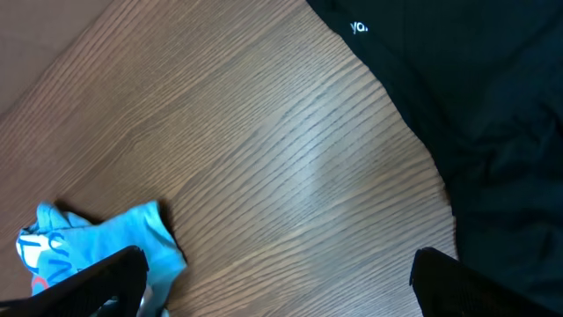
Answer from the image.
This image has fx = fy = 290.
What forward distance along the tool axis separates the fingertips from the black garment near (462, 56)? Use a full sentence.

The along-axis distance from the fingertips to the black garment near (462, 56) works out to 20.9 centimeters.

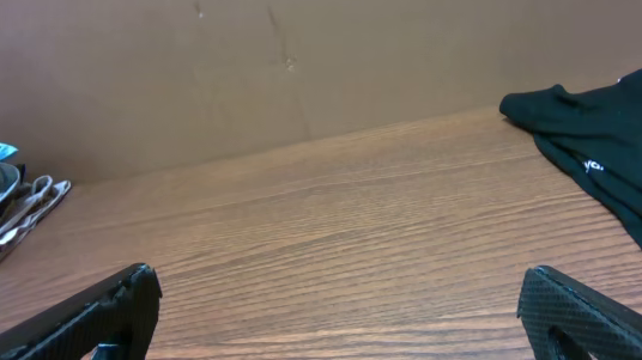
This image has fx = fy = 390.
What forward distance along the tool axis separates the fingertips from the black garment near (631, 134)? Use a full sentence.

The along-axis distance from the fingertips to the black garment near (631, 134) works out to 29.9 centimeters.

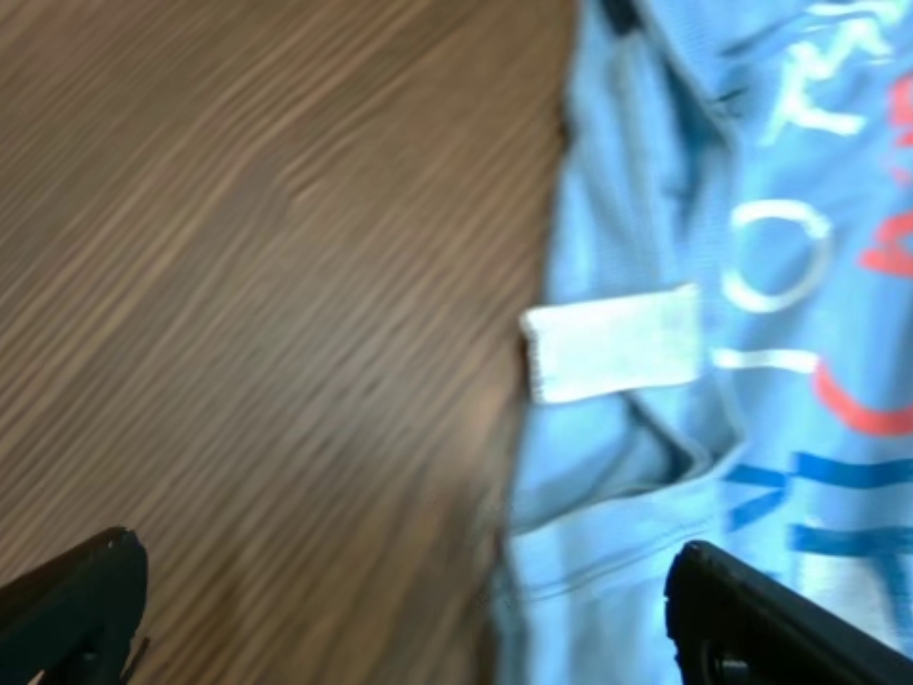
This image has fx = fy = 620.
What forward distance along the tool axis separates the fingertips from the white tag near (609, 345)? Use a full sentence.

The along-axis distance from the fingertips to the white tag near (609, 345) works out to 8.3 centimeters.

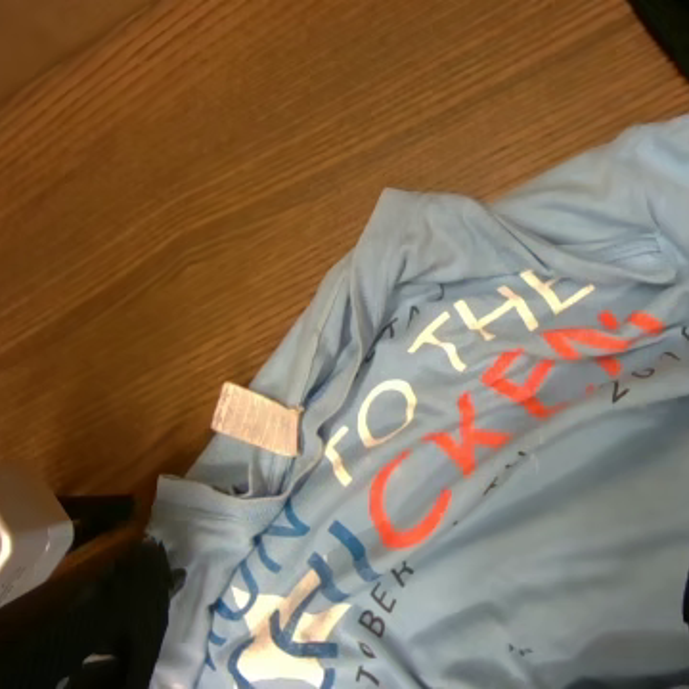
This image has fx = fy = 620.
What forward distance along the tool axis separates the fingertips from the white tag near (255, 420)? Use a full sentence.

The along-axis distance from the fingertips to the white tag near (255, 420) works out to 20.4 centimeters.

